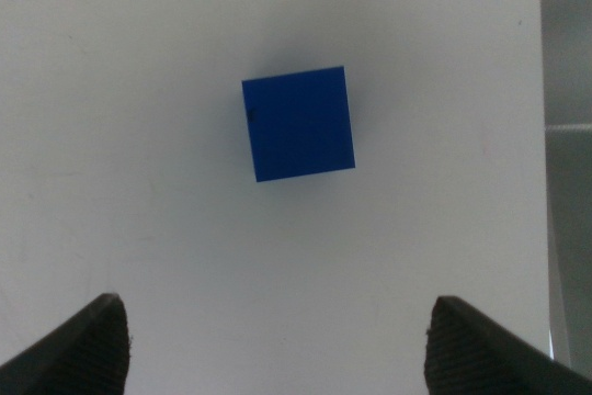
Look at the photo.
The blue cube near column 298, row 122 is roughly 4.8 centimetres across.
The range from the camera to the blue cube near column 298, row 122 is 23.4 centimetres.
